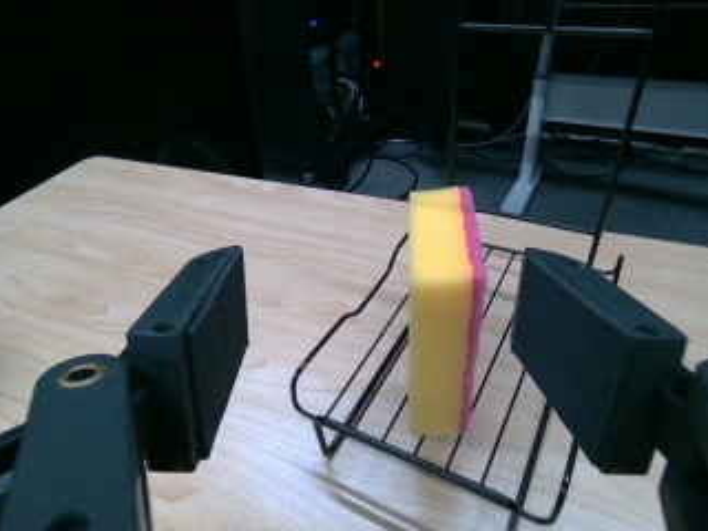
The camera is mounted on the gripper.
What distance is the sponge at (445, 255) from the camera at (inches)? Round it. approx. 8 in
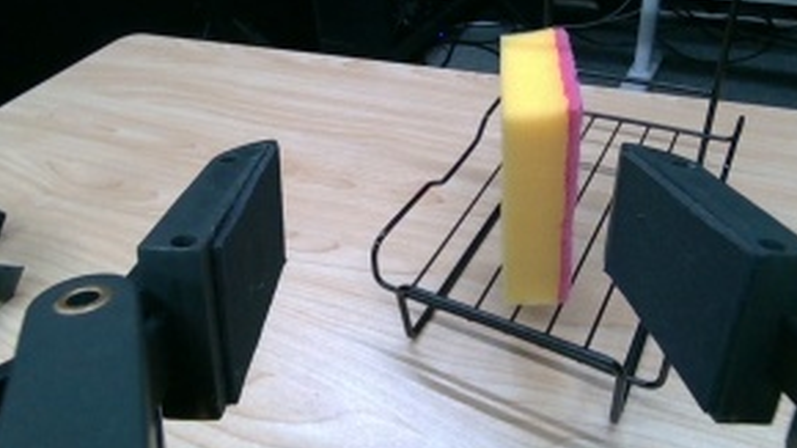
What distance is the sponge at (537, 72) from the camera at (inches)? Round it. approx. 9 in
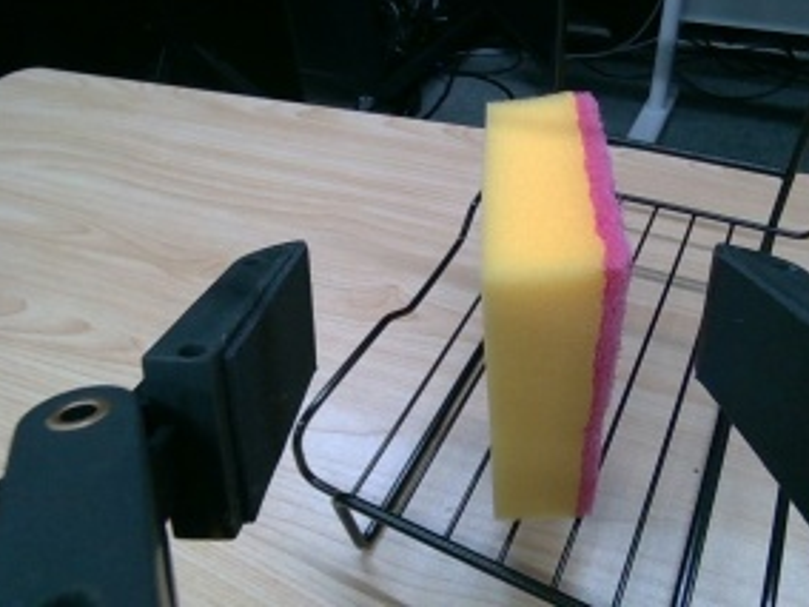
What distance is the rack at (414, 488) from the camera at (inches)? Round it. approx. 10 in
